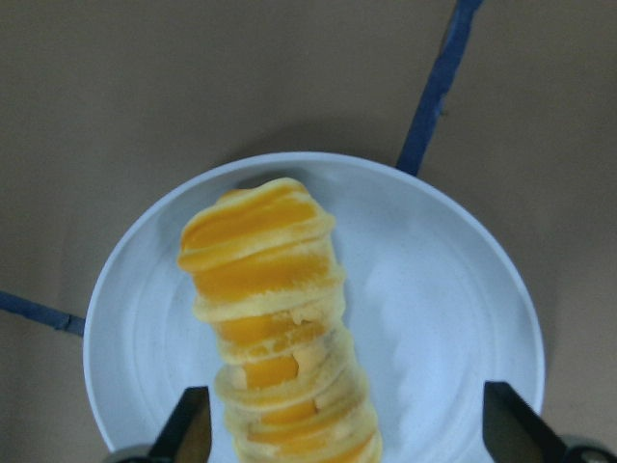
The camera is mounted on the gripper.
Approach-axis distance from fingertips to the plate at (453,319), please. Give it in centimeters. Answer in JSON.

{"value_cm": 4.6}

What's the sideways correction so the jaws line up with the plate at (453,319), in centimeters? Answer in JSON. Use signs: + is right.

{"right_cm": 5.3}

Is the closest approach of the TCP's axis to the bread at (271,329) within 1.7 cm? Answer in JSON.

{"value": false}

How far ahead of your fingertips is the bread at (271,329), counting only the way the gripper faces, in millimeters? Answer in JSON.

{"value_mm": 10}

